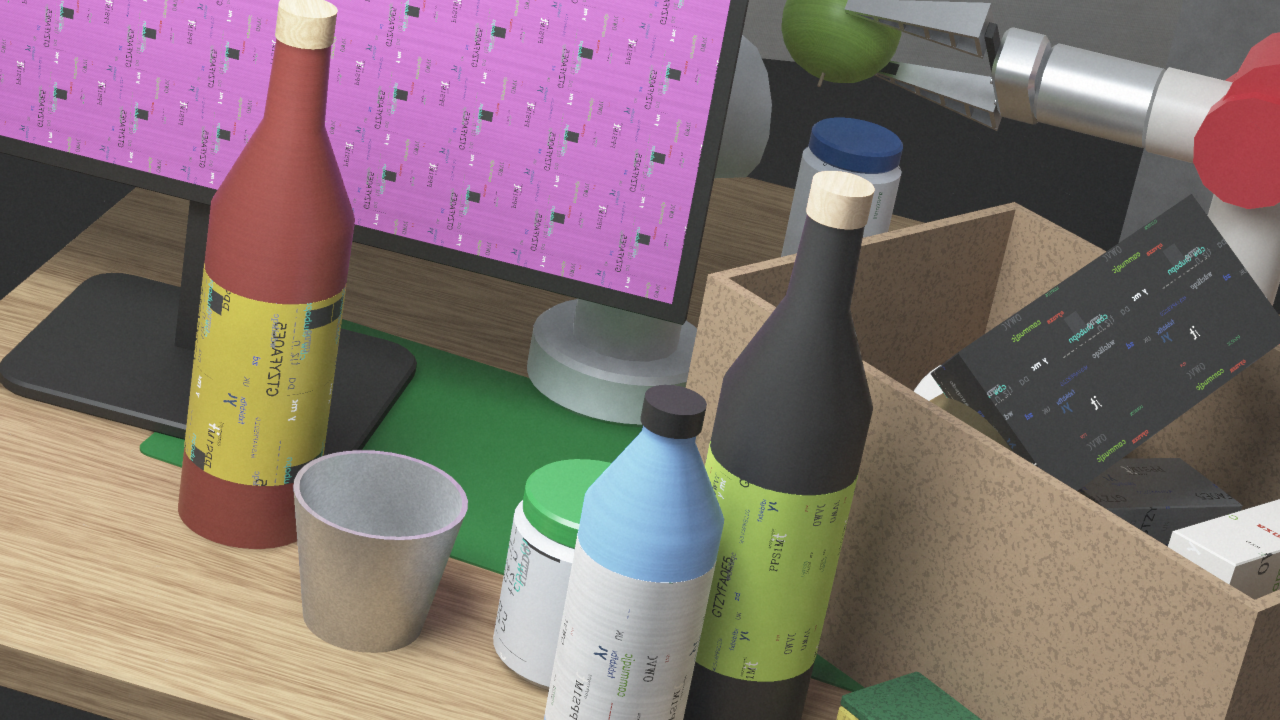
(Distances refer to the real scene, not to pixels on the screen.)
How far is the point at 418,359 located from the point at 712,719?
0.414m

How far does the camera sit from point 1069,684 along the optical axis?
1.408 meters

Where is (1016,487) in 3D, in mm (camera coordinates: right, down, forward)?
(188, 64, 1409)

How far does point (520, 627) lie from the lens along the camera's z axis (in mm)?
1455

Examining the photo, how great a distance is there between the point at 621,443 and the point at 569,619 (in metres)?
0.347

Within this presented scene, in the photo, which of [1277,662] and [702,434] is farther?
[702,434]

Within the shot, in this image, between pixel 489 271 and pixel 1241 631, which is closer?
pixel 1241 631

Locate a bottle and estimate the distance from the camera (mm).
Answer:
[270,304], 1471 mm

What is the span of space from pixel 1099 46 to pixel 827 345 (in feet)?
11.628

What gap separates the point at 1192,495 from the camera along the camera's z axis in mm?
1559

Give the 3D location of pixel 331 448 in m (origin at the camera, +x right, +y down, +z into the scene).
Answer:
(-0.179, 0.051, 1.632)

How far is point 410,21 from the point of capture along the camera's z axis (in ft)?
5.183

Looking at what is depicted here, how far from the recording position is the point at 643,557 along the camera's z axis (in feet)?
4.399

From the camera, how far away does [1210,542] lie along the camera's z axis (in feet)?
4.564

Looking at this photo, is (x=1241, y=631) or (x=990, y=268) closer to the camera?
(x=1241, y=631)

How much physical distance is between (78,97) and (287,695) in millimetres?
420

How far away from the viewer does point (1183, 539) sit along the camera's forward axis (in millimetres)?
1392

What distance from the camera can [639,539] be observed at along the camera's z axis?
1.338m
